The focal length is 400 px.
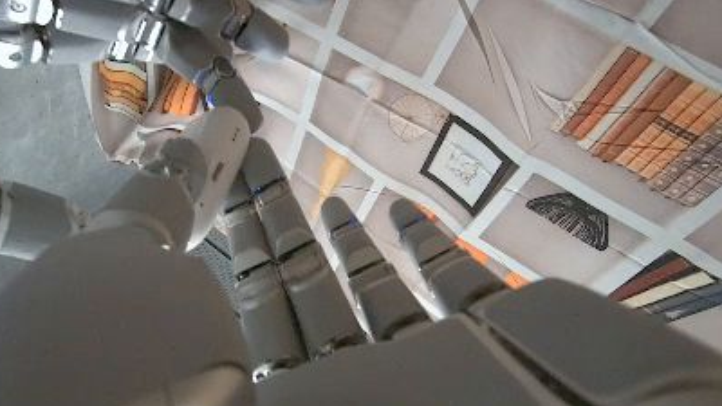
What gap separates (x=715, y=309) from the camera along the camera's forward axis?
608mm

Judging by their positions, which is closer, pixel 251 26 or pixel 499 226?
pixel 251 26

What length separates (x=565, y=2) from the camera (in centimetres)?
51.4

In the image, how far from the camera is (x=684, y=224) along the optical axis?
1.892 feet

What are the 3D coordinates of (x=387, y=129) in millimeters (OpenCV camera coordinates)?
(31, -100, 639)

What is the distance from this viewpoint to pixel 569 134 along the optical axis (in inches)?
22.48

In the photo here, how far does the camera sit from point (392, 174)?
670 mm

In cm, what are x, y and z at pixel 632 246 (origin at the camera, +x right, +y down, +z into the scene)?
(34.5, 5.7, 60.8)

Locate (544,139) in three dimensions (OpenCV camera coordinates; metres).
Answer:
(0.223, -0.070, 0.580)

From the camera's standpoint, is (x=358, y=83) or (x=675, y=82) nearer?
(x=675, y=82)

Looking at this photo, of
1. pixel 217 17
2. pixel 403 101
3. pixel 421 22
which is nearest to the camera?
pixel 217 17

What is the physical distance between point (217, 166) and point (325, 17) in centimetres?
50.6

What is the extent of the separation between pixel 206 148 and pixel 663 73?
0.547 m

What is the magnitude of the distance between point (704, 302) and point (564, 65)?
1.119 feet

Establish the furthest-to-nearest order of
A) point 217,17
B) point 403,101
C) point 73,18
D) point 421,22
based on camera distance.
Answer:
point 403,101, point 421,22, point 217,17, point 73,18

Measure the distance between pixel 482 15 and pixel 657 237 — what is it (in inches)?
13.37

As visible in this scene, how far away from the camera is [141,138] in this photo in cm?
84.4

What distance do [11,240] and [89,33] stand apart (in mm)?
76

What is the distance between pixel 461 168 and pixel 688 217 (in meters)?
0.260

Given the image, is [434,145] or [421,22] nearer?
[421,22]

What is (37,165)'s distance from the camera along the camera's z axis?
3.230ft

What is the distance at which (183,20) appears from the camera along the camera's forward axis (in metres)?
0.153

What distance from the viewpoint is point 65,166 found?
1095 millimetres
